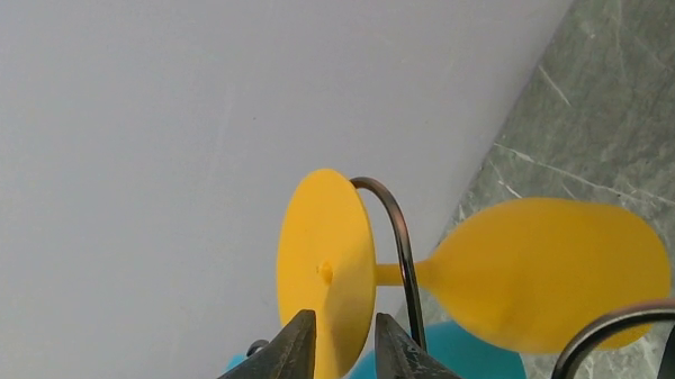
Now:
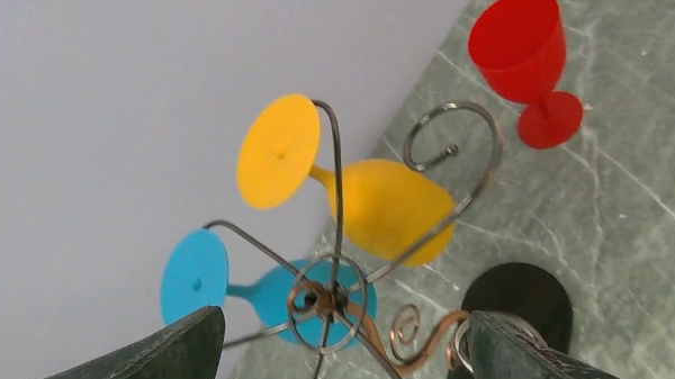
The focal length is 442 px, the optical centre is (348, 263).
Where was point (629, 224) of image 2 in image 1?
out of view
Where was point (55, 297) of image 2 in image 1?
[175, 324]
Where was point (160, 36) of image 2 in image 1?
[204, 23]
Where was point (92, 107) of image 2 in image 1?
[151, 134]
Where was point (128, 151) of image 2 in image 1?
[205, 170]
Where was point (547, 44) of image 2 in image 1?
out of view
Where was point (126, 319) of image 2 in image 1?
[249, 331]
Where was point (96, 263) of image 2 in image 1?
[204, 288]
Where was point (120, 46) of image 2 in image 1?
[160, 52]
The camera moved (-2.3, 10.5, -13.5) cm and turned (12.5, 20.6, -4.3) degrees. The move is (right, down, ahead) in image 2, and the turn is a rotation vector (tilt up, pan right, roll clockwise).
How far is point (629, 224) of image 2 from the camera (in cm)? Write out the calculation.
Same point in image 1: out of view, so can't triangulate
Depth ≈ 45.0 cm
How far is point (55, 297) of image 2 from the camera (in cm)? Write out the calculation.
Same point in image 1: (175, 324)
Lens distortion: small
Without the rotation = (175, 324) rotated by (-12.5, -20.6, 4.3) degrees = (-81, 434)
Disparity in y = 434 - 297 = 137 px
Pixels from centre = 434 - 263 = 171 px
Depth = (focal length × move down - pixels from centre × move ahead) / disparity = (442 × 10.5 - 171 × (-13.5)) / 137 = (4641 - (-2308.5)) / 137 = 6949.5 / 137 = 50.7 cm
